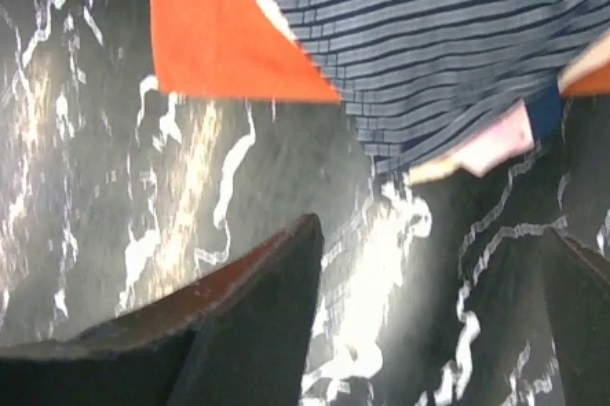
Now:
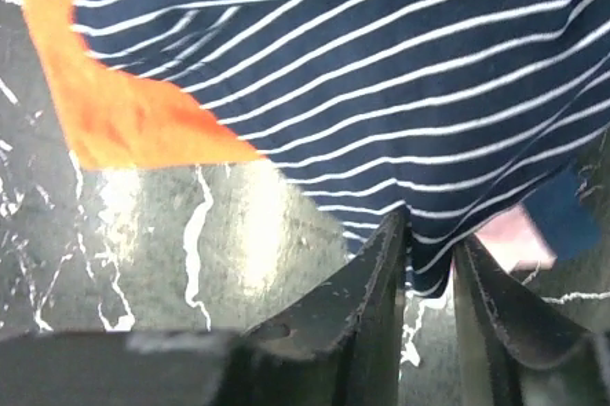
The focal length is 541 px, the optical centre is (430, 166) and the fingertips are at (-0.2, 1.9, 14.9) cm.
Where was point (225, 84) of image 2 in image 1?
[313, 12]
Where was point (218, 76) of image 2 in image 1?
[310, 5]
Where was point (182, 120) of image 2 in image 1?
[251, 59]
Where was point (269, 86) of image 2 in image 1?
[345, 15]
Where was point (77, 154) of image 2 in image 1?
[159, 79]
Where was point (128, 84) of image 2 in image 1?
[215, 28]
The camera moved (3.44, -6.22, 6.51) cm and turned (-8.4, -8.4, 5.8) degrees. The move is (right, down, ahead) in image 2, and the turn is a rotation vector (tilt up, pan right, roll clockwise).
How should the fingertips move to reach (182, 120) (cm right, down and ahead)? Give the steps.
Match in image 1: (251, 59)
Lens distortion: small
Corrected for the turn = (251, 59) rotated by (8.4, 8.4, -5.8) degrees = (317, -6)
Disparity in x = 317 - 182 = 135 px
Pixels from centre = 317 - 430 = -113 px
Depth = (focal length * move right - pixels from centre * move ahead) / disparity = (541 * 3.44 - (-113) * 6.51) / 135 = (1861.04 - (-735.63)) / 135 = 2596.67 / 135 = 19.2 cm
Right of the camera = (x - centre x) * depth / focal length = (182 - 430) * 19.2 / 541 = -8.8 cm
Down from the camera = (y - centre y) * depth / focal length = (120 - 166) * 19.2 / 541 = -1.6 cm
Offset = (right, down, depth) - fingertips = (-8.8, -1.6, 19.2) - (-0.2, 1.9, 14.9) = (-8.6, -3.5, 4.3) cm
Between the fingers? no
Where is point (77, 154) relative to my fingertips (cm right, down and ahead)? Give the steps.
Match in image 1: (159, 79)
Lens distortion: small
Corrected for the turn = (159, 79) rotated by (8.4, 8.4, -5.8) degrees = (235, 27)
Disparity in x = 235 - 77 = 158 px
Pixels from centre = 235 - 430 = -195 px
Depth = (focal length * move right - pixels from centre * move ahead) / disparity = (541 * 3.44 - (-195) * 6.51) / 158 = (1861.04 - (-1269.45)) / 158 = 3130.49 / 158 = 19.8 cm
Right of the camera ~ -13.1 cm
Down from the camera ~ -0.4 cm
Offset = (right, down, depth) - fingertips = (-13.1, -0.4, 19.8) - (-0.2, 1.9, 14.9) = (-12.9, -2.3, 4.9) cm
Between the fingers? no
